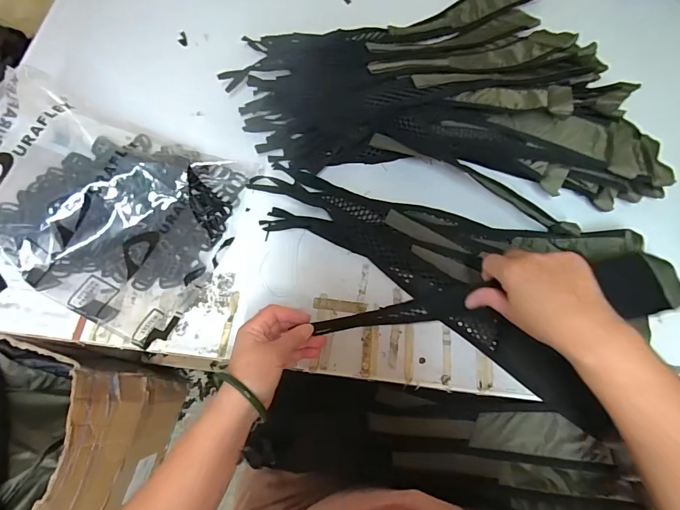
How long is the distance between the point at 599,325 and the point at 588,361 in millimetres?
32

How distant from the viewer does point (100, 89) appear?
0.630 metres

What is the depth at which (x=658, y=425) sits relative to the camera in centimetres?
29.8

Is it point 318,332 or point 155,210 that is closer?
point 318,332

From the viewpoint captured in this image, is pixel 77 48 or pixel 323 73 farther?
pixel 77 48

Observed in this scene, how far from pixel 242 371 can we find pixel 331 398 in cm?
12.8

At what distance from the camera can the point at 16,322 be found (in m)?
0.494

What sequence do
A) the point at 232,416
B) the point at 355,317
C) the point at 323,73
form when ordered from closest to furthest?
1. the point at 232,416
2. the point at 355,317
3. the point at 323,73

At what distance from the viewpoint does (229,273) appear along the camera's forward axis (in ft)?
1.705

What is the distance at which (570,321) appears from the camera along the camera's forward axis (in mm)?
337

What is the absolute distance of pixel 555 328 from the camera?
1.129ft

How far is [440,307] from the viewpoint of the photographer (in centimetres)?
49.7

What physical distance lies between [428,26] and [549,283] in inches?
20.39

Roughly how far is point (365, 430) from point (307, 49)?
55.0 centimetres

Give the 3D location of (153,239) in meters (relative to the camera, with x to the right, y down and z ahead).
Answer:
(-0.241, -0.020, 0.499)

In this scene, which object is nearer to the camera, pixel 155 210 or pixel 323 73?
pixel 155 210

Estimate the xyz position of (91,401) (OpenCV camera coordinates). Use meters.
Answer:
(-0.463, 0.273, 0.718)

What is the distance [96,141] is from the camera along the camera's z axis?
0.565 meters

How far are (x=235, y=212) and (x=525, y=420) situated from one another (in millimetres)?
457

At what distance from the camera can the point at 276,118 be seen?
0.587m

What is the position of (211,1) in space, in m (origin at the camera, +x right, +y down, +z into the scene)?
(-0.230, -0.452, 0.693)

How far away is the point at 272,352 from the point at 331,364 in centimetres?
9.3

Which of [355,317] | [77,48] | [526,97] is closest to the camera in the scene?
[355,317]
